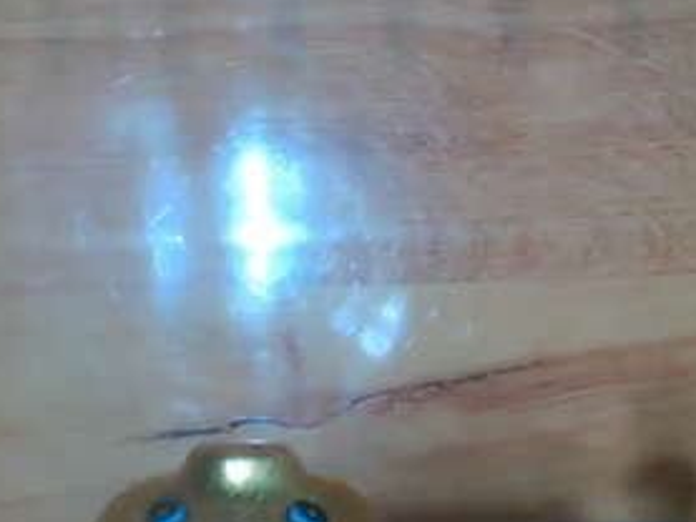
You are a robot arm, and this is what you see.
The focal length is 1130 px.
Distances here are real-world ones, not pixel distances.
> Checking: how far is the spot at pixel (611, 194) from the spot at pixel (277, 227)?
13.2 centimeters
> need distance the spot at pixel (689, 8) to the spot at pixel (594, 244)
10.1 centimeters
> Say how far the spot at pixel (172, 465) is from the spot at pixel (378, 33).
18.9 centimeters
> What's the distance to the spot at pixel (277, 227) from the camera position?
44.8 centimeters
